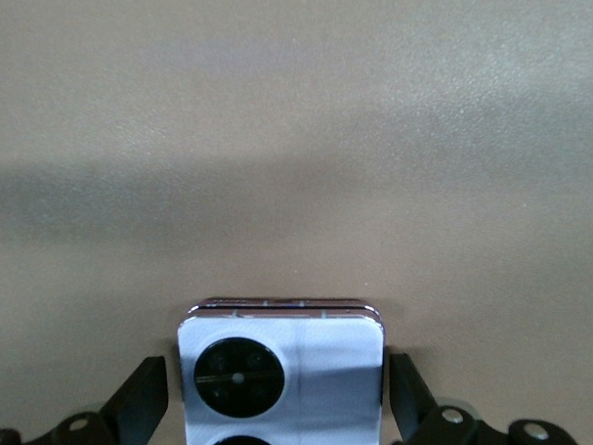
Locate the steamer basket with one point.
I can't find the steamer basket in this picture.
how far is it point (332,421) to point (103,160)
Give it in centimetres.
Approximately 12.3 cm
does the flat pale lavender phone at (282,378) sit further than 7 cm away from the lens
Yes
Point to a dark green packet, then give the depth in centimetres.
This image doesn't seem to have a dark green packet in it.
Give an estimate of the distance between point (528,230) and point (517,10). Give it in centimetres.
Approximately 7.4 cm
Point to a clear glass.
I don't see any clear glass in this image.
